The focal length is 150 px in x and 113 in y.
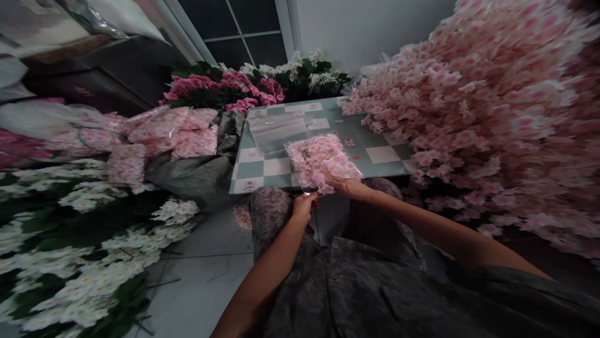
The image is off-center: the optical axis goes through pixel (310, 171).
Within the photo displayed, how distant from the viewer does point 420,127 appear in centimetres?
57.6

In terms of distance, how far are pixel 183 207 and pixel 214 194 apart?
0.150m

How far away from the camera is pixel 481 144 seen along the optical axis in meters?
0.404

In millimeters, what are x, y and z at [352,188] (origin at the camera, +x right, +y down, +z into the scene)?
(111, 62, 395)

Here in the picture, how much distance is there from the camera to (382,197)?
1.210 feet

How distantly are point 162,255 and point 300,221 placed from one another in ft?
3.414

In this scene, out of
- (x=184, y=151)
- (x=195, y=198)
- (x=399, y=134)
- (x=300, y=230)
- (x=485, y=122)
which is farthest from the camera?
(x=195, y=198)

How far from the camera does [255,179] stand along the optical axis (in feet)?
1.795

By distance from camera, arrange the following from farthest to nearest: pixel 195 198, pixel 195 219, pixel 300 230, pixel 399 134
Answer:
pixel 195 219
pixel 195 198
pixel 399 134
pixel 300 230

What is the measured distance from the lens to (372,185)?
477mm

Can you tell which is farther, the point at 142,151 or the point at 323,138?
the point at 142,151

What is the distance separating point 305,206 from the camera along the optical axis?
1.326ft

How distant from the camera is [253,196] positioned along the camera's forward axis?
1.421 ft

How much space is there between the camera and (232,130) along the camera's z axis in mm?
768

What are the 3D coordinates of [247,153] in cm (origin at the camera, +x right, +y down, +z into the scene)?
(-26.9, -9.9, 62.6)

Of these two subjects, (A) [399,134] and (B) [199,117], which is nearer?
(A) [399,134]

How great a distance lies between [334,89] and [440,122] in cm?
79.8

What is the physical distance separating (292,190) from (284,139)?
32.0 centimetres

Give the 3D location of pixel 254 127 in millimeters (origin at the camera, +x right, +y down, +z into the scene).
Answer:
(-272, -275, 712)

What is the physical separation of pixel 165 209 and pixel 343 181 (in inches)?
31.71

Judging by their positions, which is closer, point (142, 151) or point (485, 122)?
point (485, 122)

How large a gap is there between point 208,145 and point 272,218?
55.0cm

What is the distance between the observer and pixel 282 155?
0.615m
